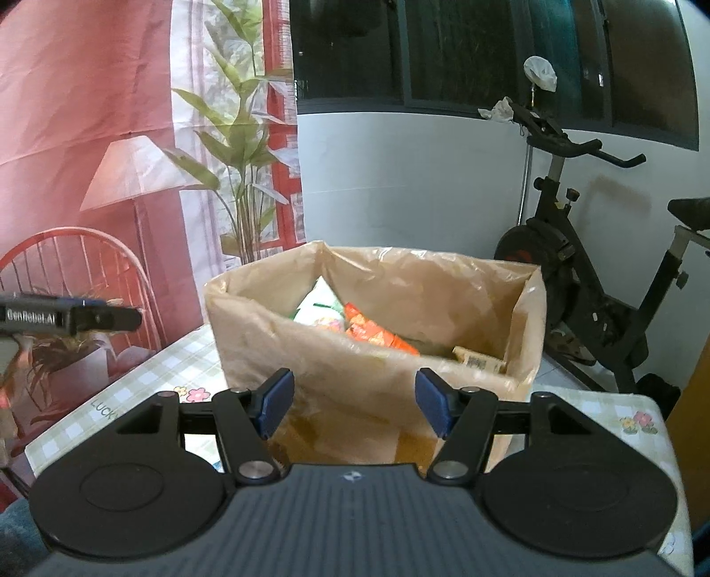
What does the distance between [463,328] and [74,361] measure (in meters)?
0.67

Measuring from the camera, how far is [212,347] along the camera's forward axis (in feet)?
1.98

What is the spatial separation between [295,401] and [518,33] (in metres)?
1.98

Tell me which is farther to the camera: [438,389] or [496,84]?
[496,84]

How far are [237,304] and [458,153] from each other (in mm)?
1325

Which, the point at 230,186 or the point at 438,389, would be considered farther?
the point at 230,186

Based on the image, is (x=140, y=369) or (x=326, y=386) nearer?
(x=326, y=386)

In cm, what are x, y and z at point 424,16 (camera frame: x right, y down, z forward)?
(33.6, -132.0, 113.1)

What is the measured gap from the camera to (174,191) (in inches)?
23.05

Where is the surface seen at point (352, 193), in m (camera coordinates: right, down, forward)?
(-0.008, -0.386, 1.231)

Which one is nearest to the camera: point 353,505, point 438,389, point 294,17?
point 353,505

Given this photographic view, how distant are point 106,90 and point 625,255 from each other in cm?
166.2

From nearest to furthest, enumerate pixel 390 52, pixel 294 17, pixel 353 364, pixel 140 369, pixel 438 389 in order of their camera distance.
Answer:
pixel 438 389
pixel 353 364
pixel 140 369
pixel 294 17
pixel 390 52

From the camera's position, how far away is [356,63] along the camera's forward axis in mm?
1184

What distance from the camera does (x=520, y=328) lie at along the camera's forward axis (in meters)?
0.24

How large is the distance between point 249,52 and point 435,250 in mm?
1100

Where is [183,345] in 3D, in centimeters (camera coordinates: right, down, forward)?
(-35.1, 10.6, 61.2)

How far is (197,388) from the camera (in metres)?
0.49

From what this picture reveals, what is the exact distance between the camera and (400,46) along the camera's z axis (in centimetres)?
115.0

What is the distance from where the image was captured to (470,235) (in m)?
1.46

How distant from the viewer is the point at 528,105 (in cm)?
133.2

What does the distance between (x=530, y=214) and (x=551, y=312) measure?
567 millimetres

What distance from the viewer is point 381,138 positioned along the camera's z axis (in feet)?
3.90
